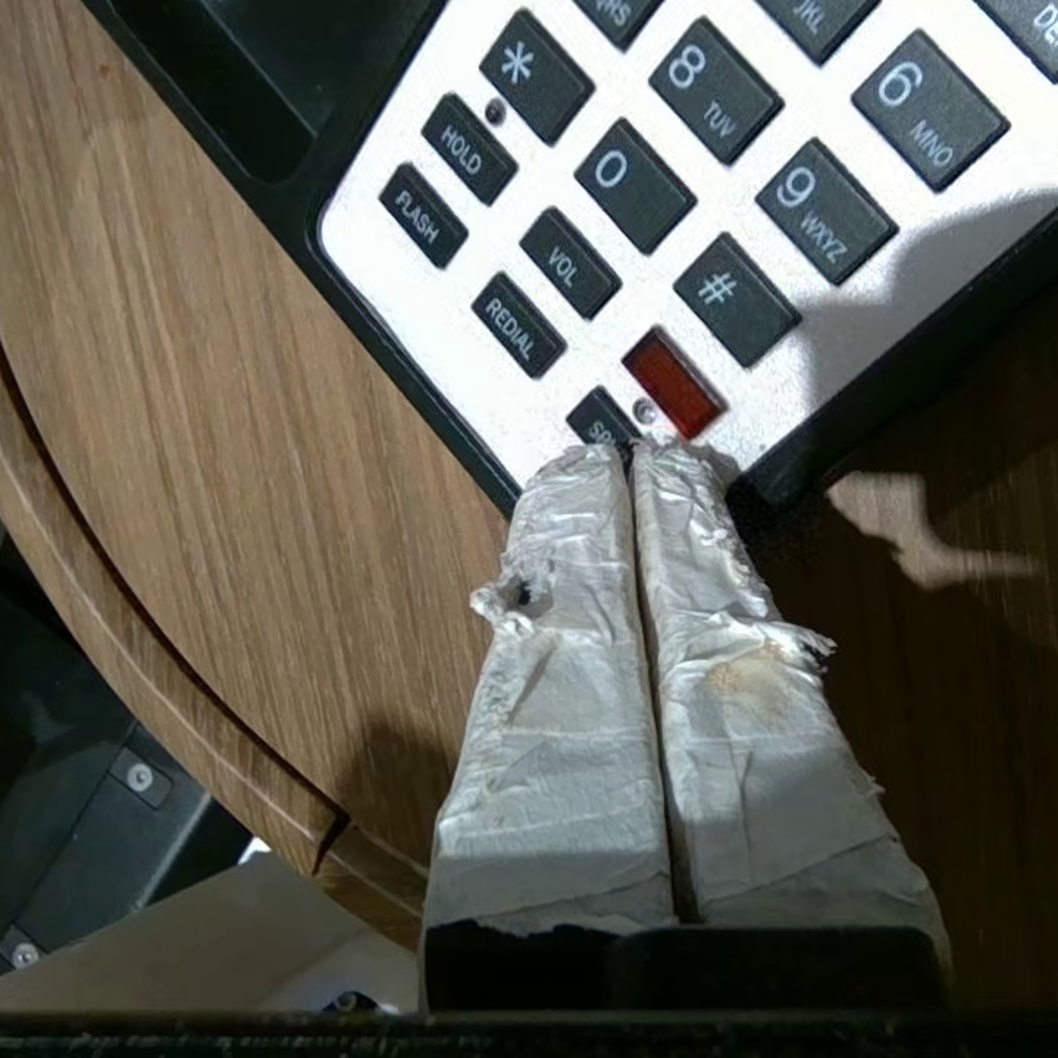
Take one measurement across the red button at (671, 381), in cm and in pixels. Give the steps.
Actual size ≈ 1.5 cm
Edges: (639, 342), (707, 425)
Apparent size = sqrt((707 - 639)^2 + (425 - 342)^2) = 107 px
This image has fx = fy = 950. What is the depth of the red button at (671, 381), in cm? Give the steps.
Distance from the camera = focal length * actual size / apparent size = 950 * 1.5 / 107 = 13.3 cm
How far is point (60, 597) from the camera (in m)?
0.234
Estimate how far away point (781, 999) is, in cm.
6.2
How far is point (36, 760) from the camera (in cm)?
42.2
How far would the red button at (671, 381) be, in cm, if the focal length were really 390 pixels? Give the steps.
Distance from the camera = focal length * actual size / apparent size = 390 * 1.5 / 107 = 5.5 cm
